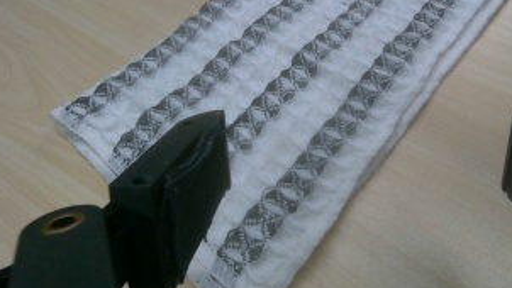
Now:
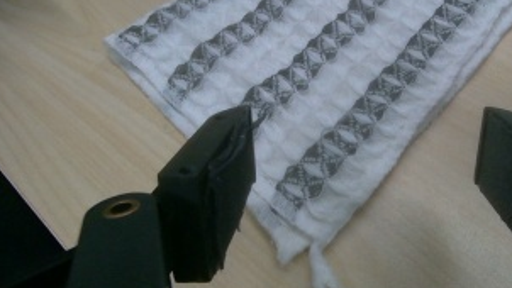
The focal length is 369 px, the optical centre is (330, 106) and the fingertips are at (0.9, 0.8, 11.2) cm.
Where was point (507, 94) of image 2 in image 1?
[449, 136]
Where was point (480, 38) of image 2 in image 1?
[419, 84]
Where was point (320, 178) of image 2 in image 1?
[260, 240]
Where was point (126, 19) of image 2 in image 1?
[76, 90]
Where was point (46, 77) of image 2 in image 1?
out of view
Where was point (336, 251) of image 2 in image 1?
out of view
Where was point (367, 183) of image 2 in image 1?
[307, 242]
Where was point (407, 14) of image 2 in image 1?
[348, 66]
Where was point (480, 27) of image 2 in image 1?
[418, 74]
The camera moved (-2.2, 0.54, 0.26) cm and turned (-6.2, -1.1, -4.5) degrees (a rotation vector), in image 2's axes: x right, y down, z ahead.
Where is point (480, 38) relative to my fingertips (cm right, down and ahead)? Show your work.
In image 1: (419, 84)
Lens distortion: small
With the camera's turn undone = (419, 84) rotated by (6.2, 1.1, 4.5) degrees = (431, 51)
Disparity in x = 431 - 480 = -49 px
Pixels from centre = 431 - 330 = 101 px
Depth = (focal length · move right - pixels from centre · move ahead) / disparity = (369 · (-2.2) - 101 · 0.26) / (-49) = (-811.8 - 26.26) / (-49) = -838.06 / (-49) = 17.1 cm
Right of the camera = (x - centre x) · depth / focal length = (480 - 330) · 17.1 / 369 = 7.0 cm
Down from the camera = (y - centre y) · depth / focal length = (38 - 106) · 17.1 / 369 = -3.2 cm
From the fingertips = (right, down, depth) - fingertips = (7.0, -3.2, 17.1) - (0.9, 0.8, 11.2) = (6.1, -4.0, 5.9) cm
If I closed now, would that point be between the fingertips? no
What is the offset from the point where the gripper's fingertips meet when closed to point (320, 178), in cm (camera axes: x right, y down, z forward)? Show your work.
In image 1: (260, 240)
Lens distortion: small
With the camera's turn undone = (260, 240) rotated by (6.2, 1.1, 4.5) degrees = (261, 191)
Disparity in x = 261 - 320 = -59 px
Pixels from centre = 261 - 330 = -69 px
Depth = (focal length · move right - pixels from centre · move ahead) / disparity = (369 · (-2.2) - (-69) · 0.26) / (-59) = (-811.8 - (-17.94)) / (-59) = -793.86 / (-59) = 13.5 cm
Right of the camera = (x - centre x) · depth / focal length = (320 - 330) · 13.5 / 369 = -0.4 cm
Down from the camera = (y - centre y) · depth / focal length = (178 - 106) · 13.5 / 369 = 2.6 cm
From the fingertips = (right, down, depth) - fingertips = (-0.4, 2.6, 13.5) - (0.9, 0.8, 11.2) = (-1.3, 1.8, 2.3) cm
If I closed now, would that point be between the fingertips? no
